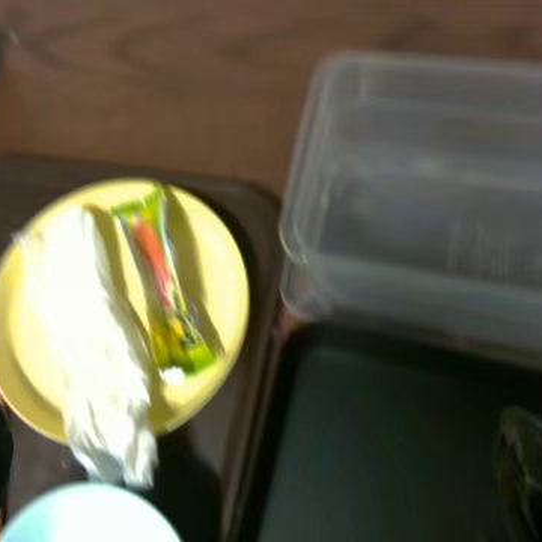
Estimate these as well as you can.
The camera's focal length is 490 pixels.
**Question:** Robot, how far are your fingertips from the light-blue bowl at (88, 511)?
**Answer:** roughly 242 millimetres

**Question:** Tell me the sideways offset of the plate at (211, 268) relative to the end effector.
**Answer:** 26 millimetres to the left

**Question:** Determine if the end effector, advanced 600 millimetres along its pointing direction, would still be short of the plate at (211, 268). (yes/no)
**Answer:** no

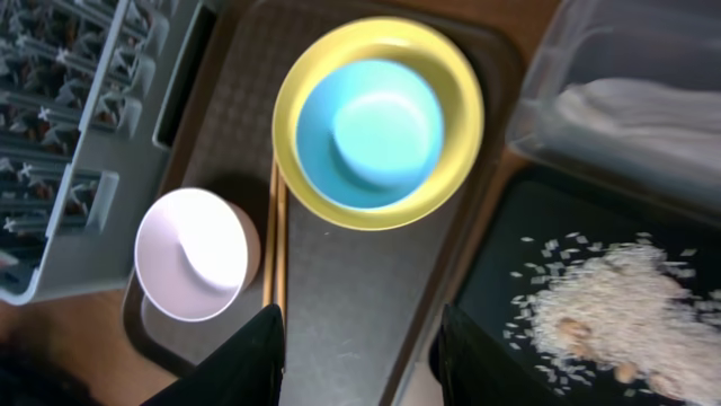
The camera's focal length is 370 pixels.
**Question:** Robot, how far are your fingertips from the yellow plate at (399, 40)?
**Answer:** roughly 293 millimetres

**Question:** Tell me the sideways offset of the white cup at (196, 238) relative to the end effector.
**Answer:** 165 millimetres to the left

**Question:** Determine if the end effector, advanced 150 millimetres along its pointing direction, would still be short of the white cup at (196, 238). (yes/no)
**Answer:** yes

